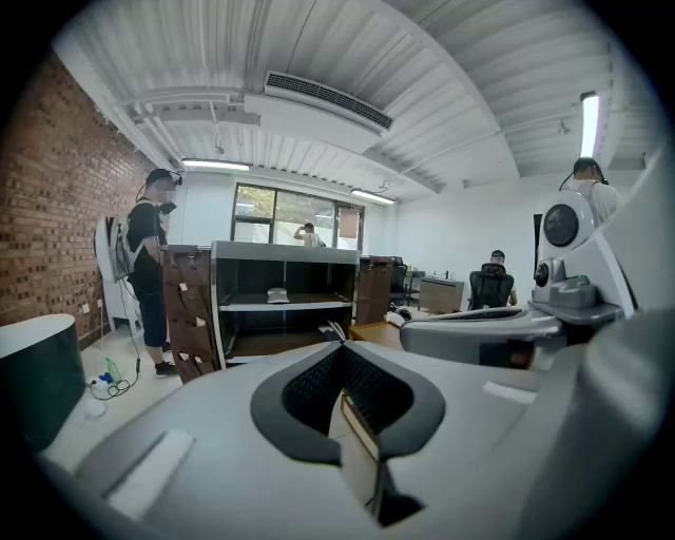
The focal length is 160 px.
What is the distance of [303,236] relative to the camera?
111.96 inches

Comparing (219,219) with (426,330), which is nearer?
(426,330)

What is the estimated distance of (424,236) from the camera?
143.08 inches

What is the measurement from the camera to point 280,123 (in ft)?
4.75

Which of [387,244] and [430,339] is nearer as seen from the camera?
[430,339]

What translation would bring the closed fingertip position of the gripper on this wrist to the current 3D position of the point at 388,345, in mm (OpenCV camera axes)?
(223, 314, 576)

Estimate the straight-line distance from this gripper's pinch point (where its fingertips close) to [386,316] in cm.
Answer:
99.2

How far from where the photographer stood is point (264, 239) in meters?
3.42

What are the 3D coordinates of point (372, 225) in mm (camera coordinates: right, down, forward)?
(988, -1238, 4568)

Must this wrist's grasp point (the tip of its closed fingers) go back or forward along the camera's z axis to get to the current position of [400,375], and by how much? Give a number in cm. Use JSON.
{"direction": "back", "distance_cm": 4.9}

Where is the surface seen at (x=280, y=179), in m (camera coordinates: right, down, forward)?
(-1.358, -2.004, 3.274)

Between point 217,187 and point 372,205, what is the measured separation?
159.28 inches

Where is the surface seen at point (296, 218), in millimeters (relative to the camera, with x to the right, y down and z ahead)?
(-1064, -1212, 3842)

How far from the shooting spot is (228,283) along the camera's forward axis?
0.88m

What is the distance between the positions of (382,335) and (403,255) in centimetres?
375.9

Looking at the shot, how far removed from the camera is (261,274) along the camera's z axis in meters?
1.09

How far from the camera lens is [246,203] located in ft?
10.54

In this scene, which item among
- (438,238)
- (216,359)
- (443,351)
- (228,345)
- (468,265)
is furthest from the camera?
(438,238)

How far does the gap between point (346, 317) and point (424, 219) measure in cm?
370.1

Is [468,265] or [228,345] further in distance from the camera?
[468,265]

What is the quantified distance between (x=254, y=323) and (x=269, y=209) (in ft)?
10.34

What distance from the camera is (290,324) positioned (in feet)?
3.90

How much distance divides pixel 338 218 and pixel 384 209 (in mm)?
1535

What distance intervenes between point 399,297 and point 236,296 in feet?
8.42

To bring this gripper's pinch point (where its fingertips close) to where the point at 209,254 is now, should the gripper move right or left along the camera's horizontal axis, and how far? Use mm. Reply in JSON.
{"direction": "left", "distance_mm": 606}

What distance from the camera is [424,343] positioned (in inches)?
3.73

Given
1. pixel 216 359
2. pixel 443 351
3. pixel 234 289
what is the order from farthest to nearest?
pixel 234 289
pixel 216 359
pixel 443 351
